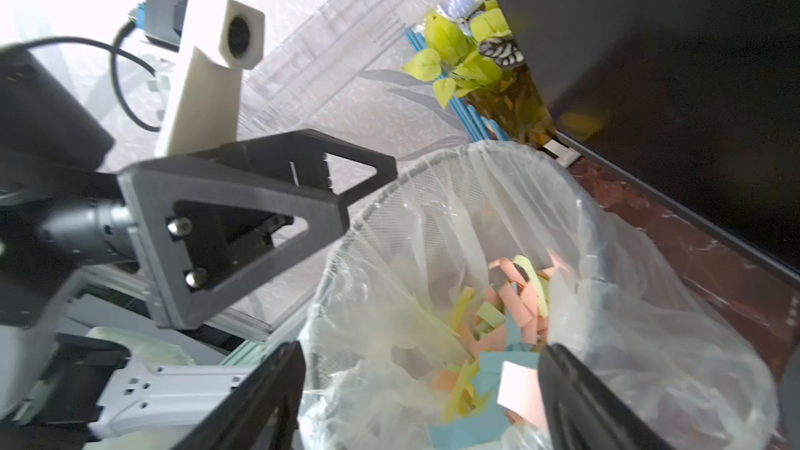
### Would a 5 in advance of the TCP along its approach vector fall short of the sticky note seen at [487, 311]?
yep

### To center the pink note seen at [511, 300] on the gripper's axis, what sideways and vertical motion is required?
4.4 in right, 7.9 in down

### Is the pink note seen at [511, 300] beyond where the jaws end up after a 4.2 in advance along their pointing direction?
yep

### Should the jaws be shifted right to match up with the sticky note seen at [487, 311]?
yep

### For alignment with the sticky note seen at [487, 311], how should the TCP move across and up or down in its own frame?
3.3 in right, 8.4 in down

